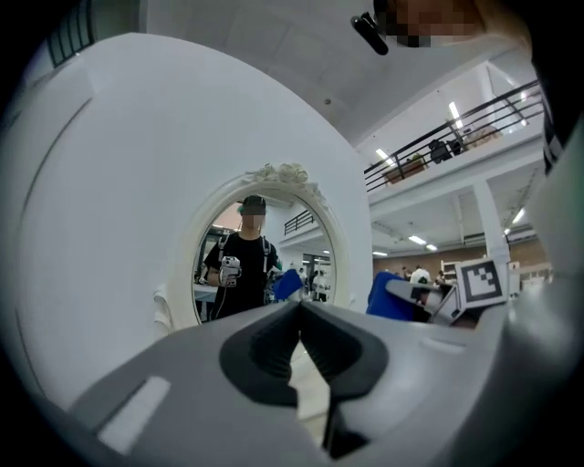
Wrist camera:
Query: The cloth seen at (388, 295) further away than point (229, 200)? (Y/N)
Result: N
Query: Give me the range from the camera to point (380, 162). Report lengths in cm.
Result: 265.4
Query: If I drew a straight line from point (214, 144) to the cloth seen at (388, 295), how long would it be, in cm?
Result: 59.4
